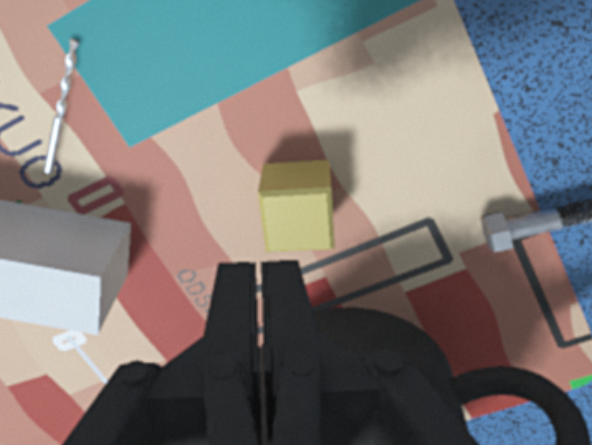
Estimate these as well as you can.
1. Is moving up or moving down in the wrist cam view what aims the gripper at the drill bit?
Up
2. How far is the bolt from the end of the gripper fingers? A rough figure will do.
11 centimetres
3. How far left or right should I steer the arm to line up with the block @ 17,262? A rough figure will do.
Left 8 centimetres
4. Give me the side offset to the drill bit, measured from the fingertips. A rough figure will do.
Left 7 centimetres
